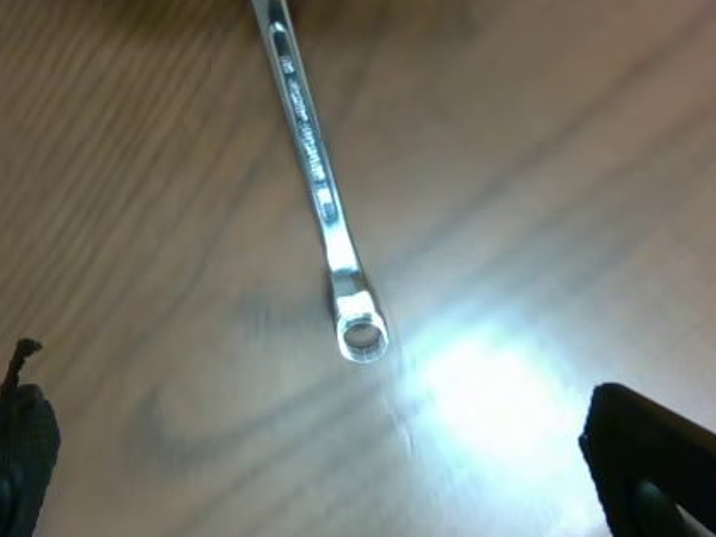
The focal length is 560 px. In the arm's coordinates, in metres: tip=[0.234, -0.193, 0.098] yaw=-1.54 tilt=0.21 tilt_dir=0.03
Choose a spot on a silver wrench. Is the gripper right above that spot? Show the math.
Silver wrench: at (360, 323)
Where the gripper would land: (317, 256)
Gap right in the image ≈ 0.016 m
Gap up in the image ≈ -0.026 m
Image right, in the arm's axes = (cos(yaw), sin(yaw)) = (cos(-1.54), sin(-1.54)) = (0.031, -1.000)
Image up, in the arm's axes = (-sin(yaw), cos(yaw)) = (1.000, 0.031)
Move = gap right × image right + gap up × image up = 0.016 × (0.031, -1.000) + (-0.026) × (1.000, 0.031) = (-0.026, -0.017) m
Target = tip + move = (0.234, -0.193) + (-0.026, -0.017) = (0.208, -0.210) m
Length of the move = √((-0.026)² + (-0.017)²) = 0.031 m
Lined up (within 0.02 m)? 0.031 ≥ 0.02, so no
